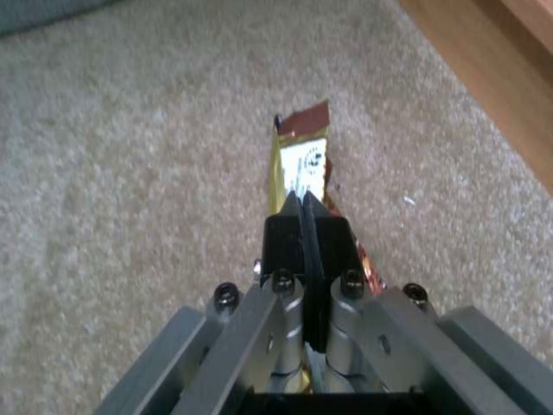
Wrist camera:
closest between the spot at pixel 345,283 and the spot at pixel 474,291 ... The spot at pixel 345,283
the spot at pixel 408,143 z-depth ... 22 centimeters
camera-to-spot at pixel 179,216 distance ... 18 centimeters
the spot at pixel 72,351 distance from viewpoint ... 14 centimeters
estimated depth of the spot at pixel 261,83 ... 22 centimeters
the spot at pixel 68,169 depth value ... 18 centimeters
